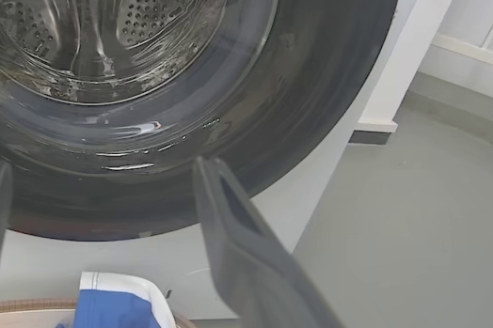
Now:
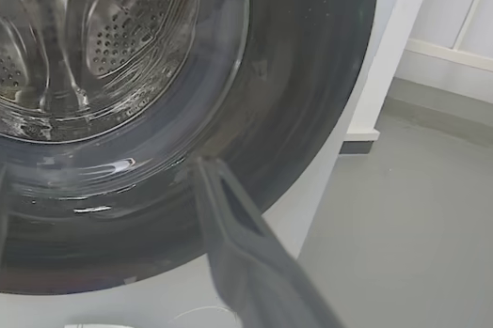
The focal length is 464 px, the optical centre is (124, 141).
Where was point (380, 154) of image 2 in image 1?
[396, 146]
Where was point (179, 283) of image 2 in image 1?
[189, 242]
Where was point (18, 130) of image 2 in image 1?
[49, 89]
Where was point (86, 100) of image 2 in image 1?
[112, 67]
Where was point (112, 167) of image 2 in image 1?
[137, 129]
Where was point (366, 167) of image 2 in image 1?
[379, 158]
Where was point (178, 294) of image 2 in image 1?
[188, 253]
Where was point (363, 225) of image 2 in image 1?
[371, 212]
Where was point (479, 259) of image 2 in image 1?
[482, 254]
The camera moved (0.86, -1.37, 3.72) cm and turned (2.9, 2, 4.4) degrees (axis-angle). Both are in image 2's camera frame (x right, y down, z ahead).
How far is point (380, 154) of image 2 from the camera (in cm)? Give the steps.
In image 1: (396, 146)
Lens distortion: small
Without the rotation = (396, 146) rotated by (-2.9, -2, -4.4) degrees = (375, 149)
Disparity in x = 375 - 380 = -5 px, too small to triangulate
Estimated depth ≈ 134.1 cm
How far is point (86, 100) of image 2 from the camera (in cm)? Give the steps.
In image 1: (112, 67)
Lens distortion: small
Without the rotation = (112, 67) rotated by (-2.9, -2, -4.4) degrees = (91, 93)
Disparity in y = 93 - 100 = -7 px, too small to triangulate
Estimated depth ≈ 46.2 cm
